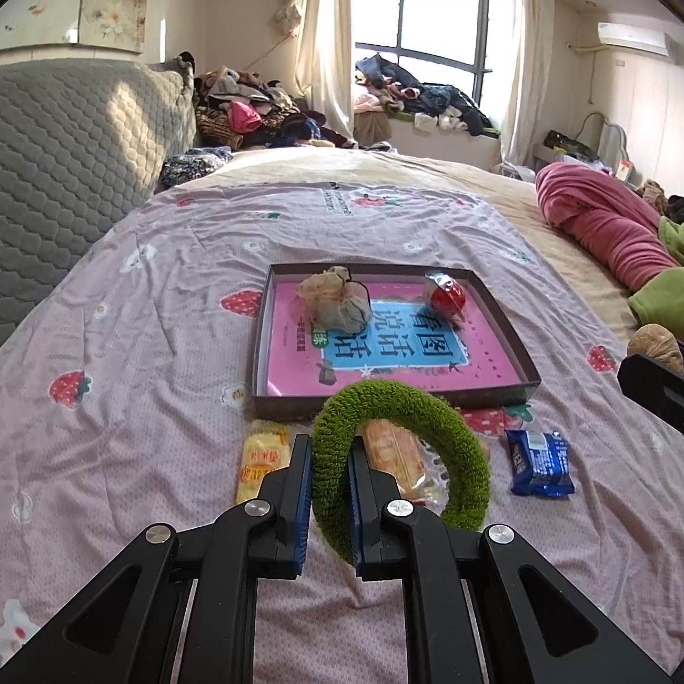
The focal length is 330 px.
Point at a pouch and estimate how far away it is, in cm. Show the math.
Location: (338, 305)
Opposite edges: (322, 272), (350, 334)
Apparent size = sqrt((350 - 322)^2 + (334 - 272)^2) = 68 px
Real size: about 8.3 cm
Distance from the camera = focal length * real size / apparent size = 330 * 8.3 / 68 = 40.3 cm
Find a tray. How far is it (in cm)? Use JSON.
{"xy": [505, 337], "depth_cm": 37.5}
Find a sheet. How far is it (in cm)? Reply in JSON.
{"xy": [127, 421], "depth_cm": 27.0}
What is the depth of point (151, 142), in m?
0.830
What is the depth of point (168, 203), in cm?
67.9
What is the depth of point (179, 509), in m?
0.219
